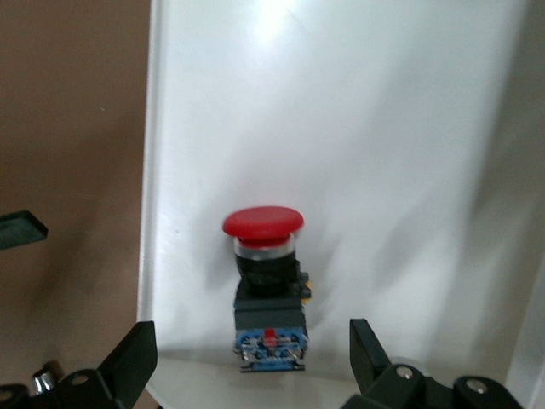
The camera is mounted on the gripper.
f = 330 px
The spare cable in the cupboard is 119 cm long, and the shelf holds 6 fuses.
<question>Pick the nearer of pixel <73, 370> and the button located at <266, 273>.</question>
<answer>button located at <266, 273></answer>
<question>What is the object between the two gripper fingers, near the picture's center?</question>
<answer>A red mushroom-head push button</answer>
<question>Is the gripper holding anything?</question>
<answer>No, it's empty.</answer>
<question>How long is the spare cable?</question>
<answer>119 cm</answer>
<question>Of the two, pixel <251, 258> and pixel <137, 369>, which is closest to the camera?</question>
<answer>pixel <137, 369></answer>
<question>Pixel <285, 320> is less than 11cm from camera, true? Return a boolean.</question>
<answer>False</answer>
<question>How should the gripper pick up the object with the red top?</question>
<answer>Grip it gently by its dark body and avoid pressing down on the red top.</answer>
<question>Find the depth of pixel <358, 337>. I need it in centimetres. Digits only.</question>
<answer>13.1</answer>
